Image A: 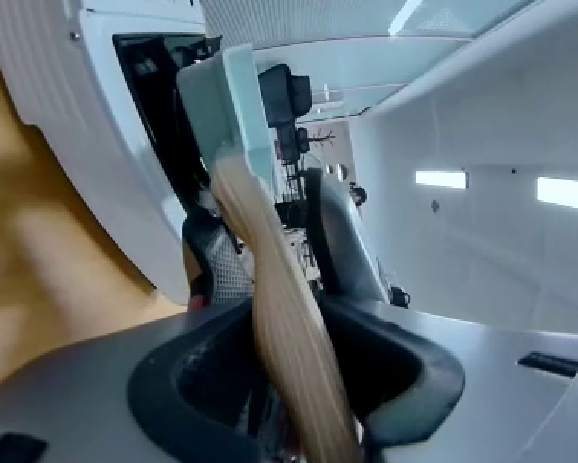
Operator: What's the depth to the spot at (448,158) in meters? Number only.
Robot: 2.7
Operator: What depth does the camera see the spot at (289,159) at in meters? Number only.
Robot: 2.8
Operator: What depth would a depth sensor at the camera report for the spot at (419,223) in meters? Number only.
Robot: 3.8
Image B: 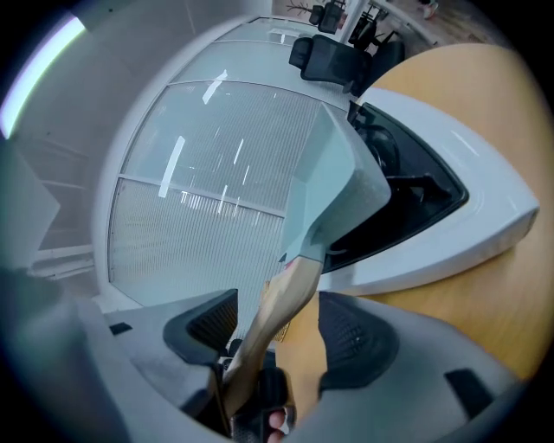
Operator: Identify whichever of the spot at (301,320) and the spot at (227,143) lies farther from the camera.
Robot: spot at (227,143)
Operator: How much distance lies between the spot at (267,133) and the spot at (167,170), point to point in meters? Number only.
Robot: 0.8
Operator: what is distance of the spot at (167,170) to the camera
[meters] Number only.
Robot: 0.7
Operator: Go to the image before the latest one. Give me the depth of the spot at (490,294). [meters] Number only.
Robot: 2.7
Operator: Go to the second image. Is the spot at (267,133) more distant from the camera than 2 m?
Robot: No
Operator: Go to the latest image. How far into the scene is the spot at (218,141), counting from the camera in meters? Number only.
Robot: 0.8
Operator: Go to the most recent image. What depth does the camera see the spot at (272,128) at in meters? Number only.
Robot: 0.8
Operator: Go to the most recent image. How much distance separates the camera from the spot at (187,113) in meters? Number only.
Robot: 0.7
